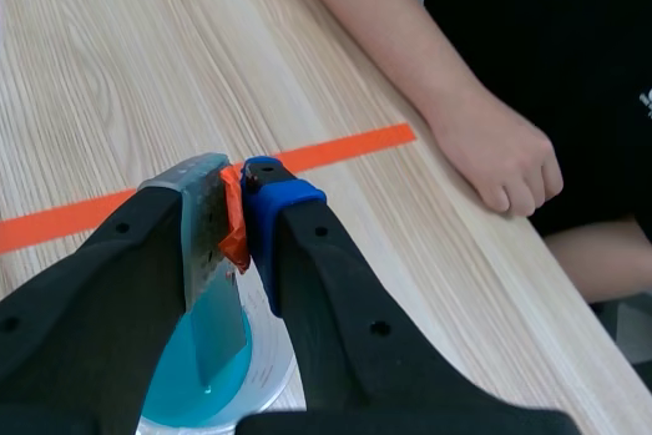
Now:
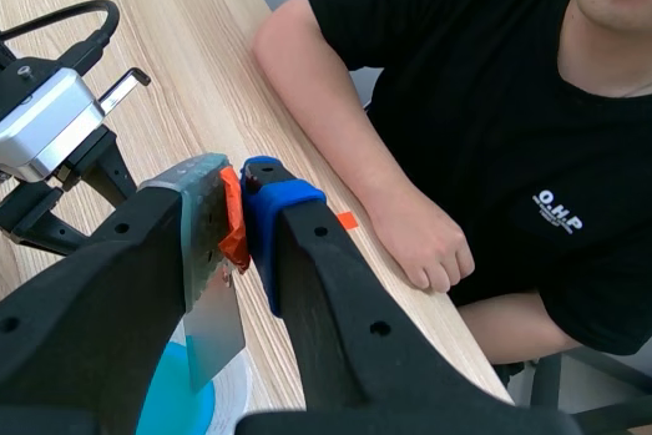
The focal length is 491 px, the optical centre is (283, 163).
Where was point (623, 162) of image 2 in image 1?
out of view
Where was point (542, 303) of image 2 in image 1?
[643, 233]
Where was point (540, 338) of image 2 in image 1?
[640, 272]
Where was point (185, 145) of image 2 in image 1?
[202, 43]
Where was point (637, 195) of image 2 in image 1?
out of view
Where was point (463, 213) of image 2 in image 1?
[542, 126]
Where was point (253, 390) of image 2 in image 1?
hidden
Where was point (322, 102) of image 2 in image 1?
out of view
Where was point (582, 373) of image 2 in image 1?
[649, 321]
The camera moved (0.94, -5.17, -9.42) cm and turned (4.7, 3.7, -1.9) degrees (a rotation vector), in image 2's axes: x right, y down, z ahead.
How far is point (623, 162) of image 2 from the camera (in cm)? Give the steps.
Match in image 1: out of view, so can't triangulate
Estimated depth ≈ 49.0 cm
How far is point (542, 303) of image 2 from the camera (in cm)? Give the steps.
Match in image 1: (643, 233)
Lens distortion: too large to triangulate
Estimated depth ≈ 60.8 cm
